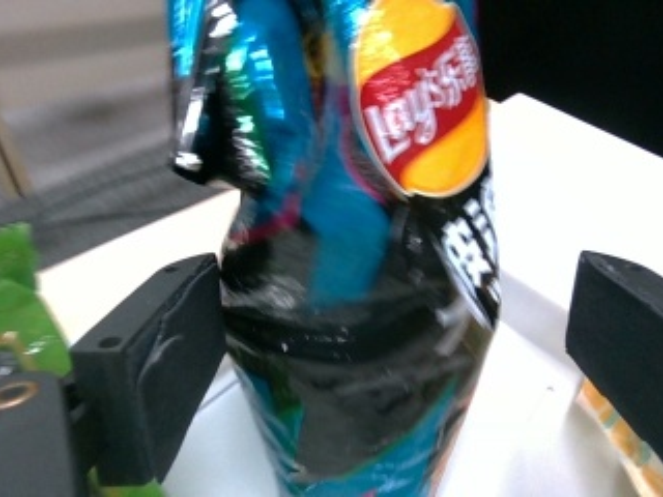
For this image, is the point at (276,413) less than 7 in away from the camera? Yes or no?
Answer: yes
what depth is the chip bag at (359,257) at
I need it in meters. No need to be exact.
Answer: Its depth is about 0.08 m.
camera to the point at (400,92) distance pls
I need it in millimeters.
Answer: I'd estimate 77 mm.
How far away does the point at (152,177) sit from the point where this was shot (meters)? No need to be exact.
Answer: The point at (152,177) sits about 1.43 m away.
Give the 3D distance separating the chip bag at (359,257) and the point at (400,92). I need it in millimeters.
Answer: About 30 mm apart.
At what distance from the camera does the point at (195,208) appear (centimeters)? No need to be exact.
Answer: Maybe 35 cm.
